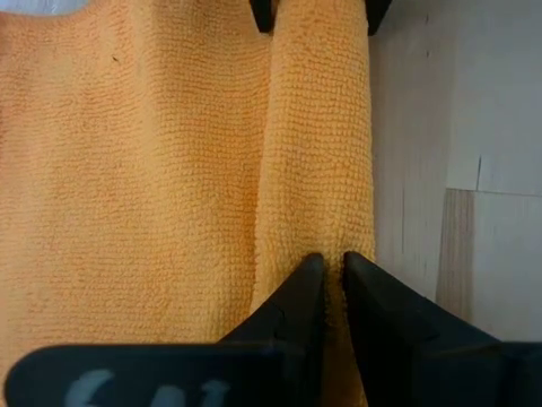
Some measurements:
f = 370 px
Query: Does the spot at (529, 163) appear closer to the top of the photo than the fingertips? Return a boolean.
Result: True
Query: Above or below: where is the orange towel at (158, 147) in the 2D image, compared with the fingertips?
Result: Above
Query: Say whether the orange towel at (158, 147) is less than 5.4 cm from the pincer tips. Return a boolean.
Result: False
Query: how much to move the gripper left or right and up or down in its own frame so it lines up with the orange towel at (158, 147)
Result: Left by 5.9 cm, up by 3.2 cm
